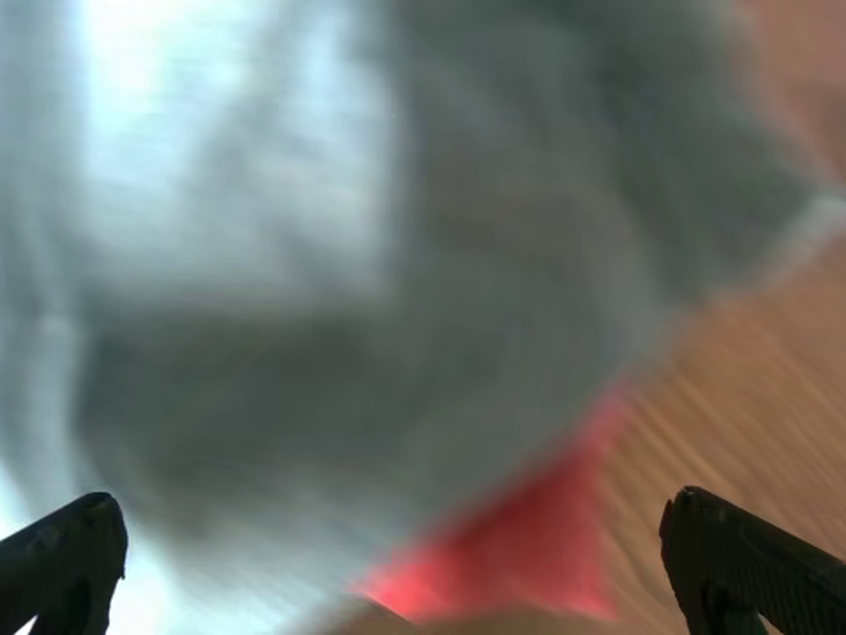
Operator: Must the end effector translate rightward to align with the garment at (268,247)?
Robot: no
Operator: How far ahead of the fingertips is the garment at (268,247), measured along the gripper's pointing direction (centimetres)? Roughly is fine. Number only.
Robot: 16
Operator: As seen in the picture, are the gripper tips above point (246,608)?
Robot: yes
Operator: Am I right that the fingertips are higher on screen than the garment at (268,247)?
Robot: no
